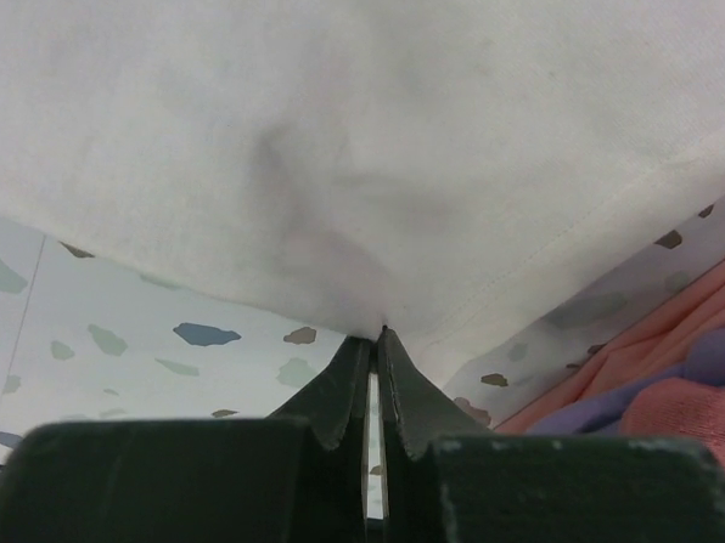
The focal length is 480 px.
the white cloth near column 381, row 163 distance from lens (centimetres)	11.0
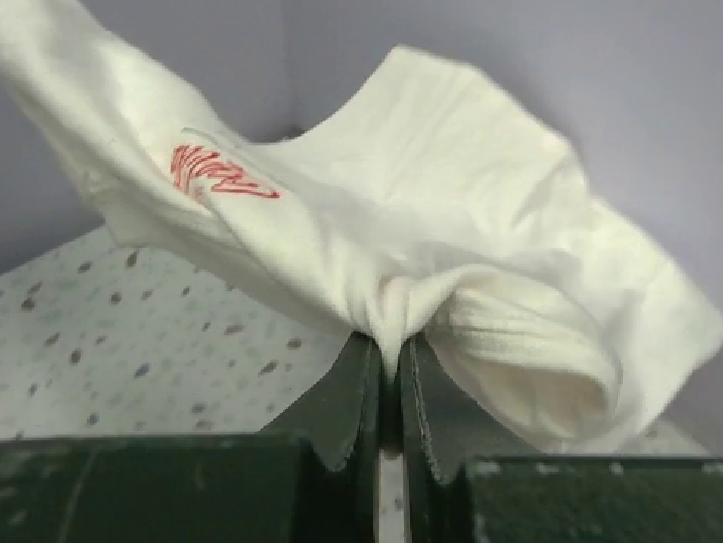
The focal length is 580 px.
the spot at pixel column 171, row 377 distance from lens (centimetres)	69.4
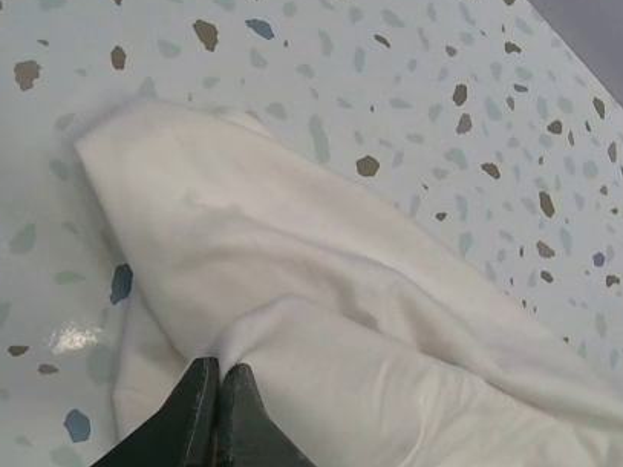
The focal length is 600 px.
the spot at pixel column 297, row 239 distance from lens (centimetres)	32.6
